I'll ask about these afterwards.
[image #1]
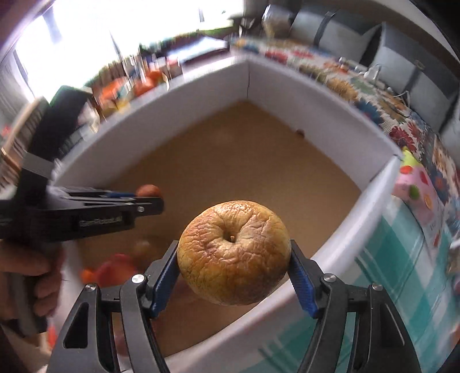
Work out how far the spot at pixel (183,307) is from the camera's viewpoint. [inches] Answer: about 6.9 inches
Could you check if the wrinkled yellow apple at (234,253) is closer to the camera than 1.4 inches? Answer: no
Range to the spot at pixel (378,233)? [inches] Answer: about 7.8 inches
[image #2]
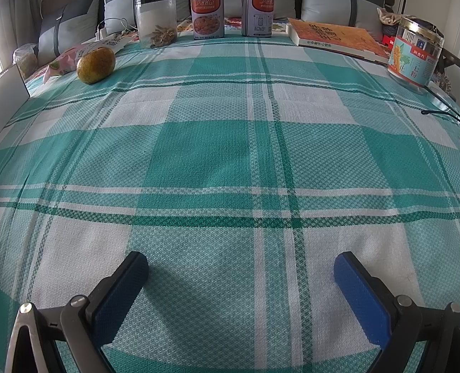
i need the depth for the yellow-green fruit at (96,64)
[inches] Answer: about 9.8 inches
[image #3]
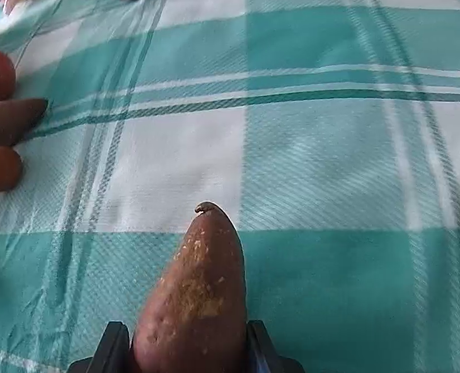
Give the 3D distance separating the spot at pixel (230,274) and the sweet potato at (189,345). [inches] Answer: about 1.0 inches
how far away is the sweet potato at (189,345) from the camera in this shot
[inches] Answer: about 3.5 inches
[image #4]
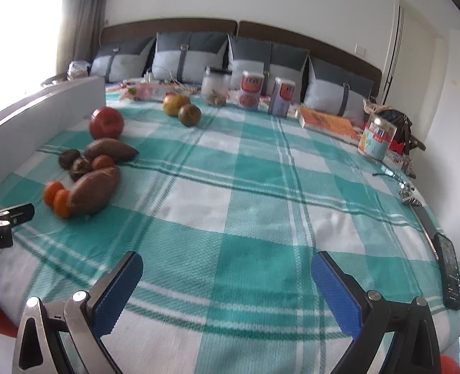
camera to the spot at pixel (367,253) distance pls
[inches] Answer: about 7.6 inches
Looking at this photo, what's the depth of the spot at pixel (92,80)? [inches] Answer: about 15.2 inches
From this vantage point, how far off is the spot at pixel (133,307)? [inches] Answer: about 4.6 inches
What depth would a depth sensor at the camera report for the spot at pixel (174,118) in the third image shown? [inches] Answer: about 7.6 inches
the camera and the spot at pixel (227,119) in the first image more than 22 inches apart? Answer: no
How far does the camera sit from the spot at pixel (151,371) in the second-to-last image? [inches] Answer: about 3.4 inches
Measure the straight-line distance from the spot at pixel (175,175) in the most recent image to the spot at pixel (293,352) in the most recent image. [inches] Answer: about 9.4 inches
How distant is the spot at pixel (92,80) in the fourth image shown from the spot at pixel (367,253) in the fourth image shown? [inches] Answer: about 26.9 inches
